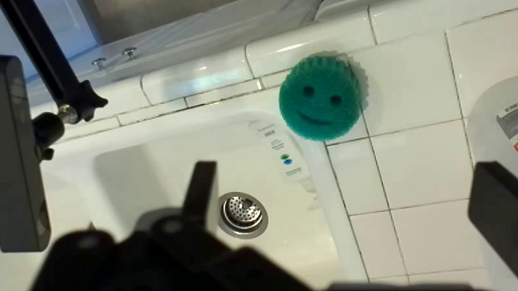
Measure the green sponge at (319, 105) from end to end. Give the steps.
Real size: about 10.0 cm
Opposite edges: (319, 56), (319, 140)
Size in the image = 140 - 56 = 84 px
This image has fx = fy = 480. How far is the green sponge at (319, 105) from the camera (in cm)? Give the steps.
Distance = focal length * real size / size in the image = 480 * 10.0 / 84 = 57.1 cm
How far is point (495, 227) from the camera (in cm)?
14.5
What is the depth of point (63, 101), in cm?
46.0
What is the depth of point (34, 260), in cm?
114.2
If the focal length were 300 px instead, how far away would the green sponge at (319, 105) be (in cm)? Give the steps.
Distance = focal length * real size / size in the image = 300 * 10.0 / 84 = 35.7 cm
